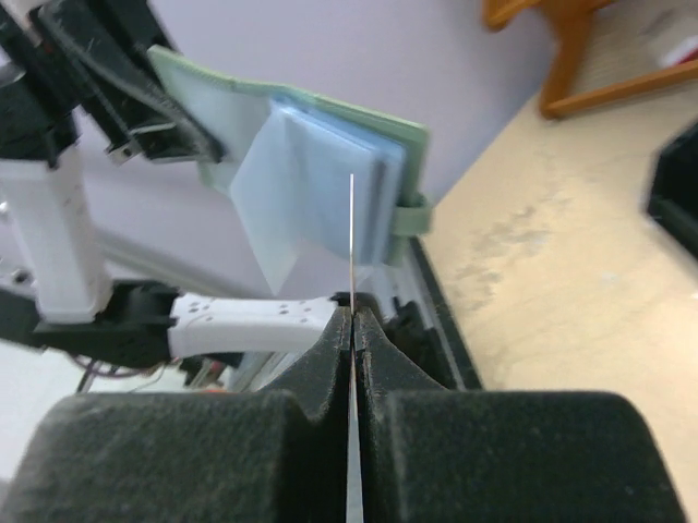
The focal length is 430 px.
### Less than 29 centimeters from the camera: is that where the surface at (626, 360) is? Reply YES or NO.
NO

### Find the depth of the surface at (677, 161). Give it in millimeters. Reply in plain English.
The camera sees the surface at (677, 161) at a depth of 344 millimeters.

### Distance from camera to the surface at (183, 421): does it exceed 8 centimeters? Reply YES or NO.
NO

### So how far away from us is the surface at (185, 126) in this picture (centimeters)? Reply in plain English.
The camera is separated from the surface at (185, 126) by 24.9 centimeters.

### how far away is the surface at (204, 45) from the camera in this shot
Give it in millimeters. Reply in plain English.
Looking through the camera, the surface at (204, 45) is about 590 millimeters away.

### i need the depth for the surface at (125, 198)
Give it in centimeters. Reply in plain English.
The distance from the camera to the surface at (125, 198) is 71.4 centimeters.

